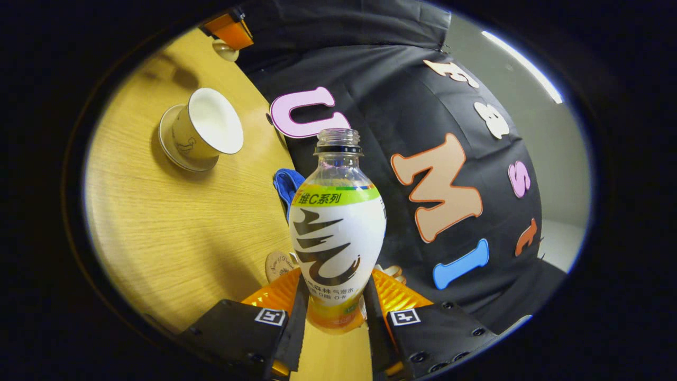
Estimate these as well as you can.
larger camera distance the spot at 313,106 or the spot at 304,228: spot at 313,106
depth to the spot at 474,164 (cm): 50.2
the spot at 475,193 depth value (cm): 48.8
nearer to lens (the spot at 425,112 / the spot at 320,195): spot at 320,195
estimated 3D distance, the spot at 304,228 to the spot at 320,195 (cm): 2.1
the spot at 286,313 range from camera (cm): 6.3
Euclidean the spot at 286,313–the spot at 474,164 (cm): 74.8
